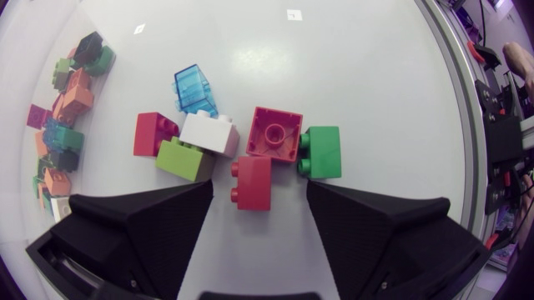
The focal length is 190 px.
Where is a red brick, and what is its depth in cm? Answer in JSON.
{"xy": [251, 181], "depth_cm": 10.6}
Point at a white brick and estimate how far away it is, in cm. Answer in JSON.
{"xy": [209, 132], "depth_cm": 11.4}
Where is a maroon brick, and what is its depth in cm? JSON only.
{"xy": [274, 132], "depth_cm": 12.6}
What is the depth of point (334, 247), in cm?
7.1
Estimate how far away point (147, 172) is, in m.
0.142
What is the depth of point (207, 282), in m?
0.119
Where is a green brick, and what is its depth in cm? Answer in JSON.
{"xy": [321, 153], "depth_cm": 10.7}
